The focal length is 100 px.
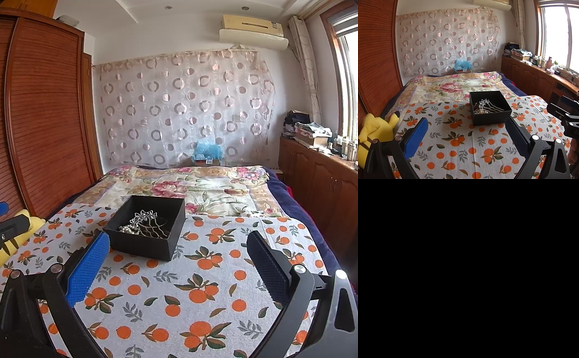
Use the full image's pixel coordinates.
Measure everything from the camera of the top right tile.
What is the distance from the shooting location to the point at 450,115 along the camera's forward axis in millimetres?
343

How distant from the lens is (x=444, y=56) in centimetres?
196.6

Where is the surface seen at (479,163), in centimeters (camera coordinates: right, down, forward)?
(3.0, 18.5, 18.9)

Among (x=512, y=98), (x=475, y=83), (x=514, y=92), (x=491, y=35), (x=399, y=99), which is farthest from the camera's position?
(x=491, y=35)

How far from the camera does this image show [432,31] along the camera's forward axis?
164.4cm

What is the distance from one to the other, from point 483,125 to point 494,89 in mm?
861

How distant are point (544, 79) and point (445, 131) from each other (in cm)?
148.1

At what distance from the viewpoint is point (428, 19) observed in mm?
1496

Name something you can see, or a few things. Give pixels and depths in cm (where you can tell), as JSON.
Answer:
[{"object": "pearl string", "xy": [480, 111]}, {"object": "low wooden cabinet", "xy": [537, 76], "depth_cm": 124.1}, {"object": "wooden wardrobe", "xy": [370, 54]}, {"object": "orange-print cloth", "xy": [467, 148], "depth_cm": 22.9}, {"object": "yellow plush toy", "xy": [375, 137]}, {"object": "silver hair comb", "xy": [487, 105], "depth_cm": 35.4}]

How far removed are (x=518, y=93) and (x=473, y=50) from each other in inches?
57.33

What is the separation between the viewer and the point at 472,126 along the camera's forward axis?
30.1cm

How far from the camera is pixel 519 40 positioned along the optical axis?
1.785 m

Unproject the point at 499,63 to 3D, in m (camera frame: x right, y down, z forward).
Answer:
(0.769, -0.648, 2.272)

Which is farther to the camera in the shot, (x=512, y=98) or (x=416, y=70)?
(x=416, y=70)

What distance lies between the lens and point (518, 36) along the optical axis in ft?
5.877

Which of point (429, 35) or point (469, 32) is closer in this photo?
point (429, 35)

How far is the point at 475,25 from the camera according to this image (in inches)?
69.17

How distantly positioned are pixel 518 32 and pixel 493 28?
608mm
